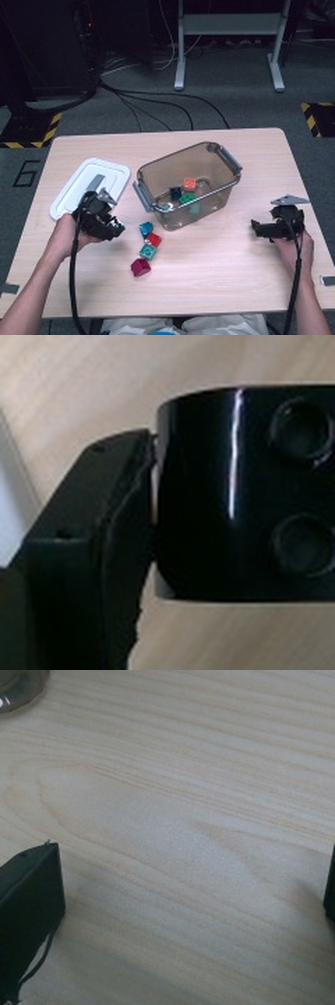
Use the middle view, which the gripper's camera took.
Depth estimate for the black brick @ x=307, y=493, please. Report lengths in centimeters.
It's 9.1 cm away.

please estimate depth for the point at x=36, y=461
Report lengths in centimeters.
I'd estimate 17.8 cm.

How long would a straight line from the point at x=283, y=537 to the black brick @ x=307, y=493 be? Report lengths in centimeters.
About 0.7 cm, straight-line.

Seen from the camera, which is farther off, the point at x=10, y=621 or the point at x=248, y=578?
The point at x=248, y=578 is the farther one.

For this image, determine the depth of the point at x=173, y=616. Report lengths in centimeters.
Approximately 16.8 cm.

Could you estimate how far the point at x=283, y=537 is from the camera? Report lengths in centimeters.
Maybe 9.1 cm.

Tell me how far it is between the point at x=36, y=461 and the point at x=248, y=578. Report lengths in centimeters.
roughly 10.1 cm

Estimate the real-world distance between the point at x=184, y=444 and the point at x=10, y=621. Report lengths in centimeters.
My estimate is 4.0 cm.

